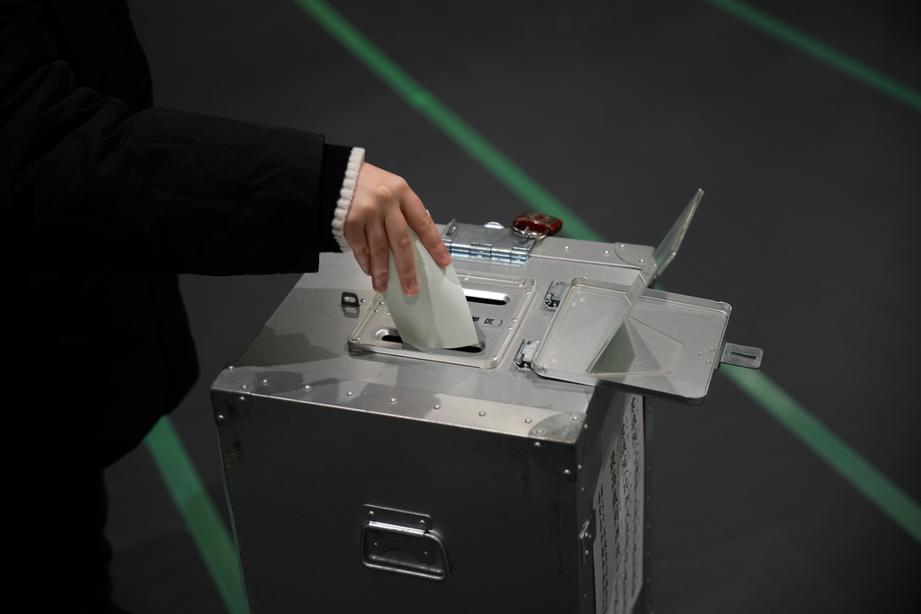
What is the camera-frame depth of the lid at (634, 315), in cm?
143.0
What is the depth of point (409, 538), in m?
1.438
